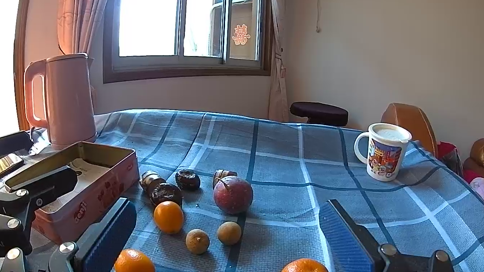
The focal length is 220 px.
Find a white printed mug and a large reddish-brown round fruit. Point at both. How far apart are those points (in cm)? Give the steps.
White printed mug: at (387, 139), depth: about 32.9 cm
Large reddish-brown round fruit: at (233, 194), depth: about 26.3 cm
Difference across the image: about 29.4 cm
Depth difference = 32.9 - 26.3 = 6.6 cm
Total distance = sqrt(difference across the image^2 + depth difference^2) = sqrt(29.4^2 + 6.6^2) = 30.1 cm
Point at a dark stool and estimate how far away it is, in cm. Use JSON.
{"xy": [319, 113], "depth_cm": 194.8}
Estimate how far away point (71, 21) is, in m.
0.799
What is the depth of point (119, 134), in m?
0.513
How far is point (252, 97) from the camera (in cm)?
229.3
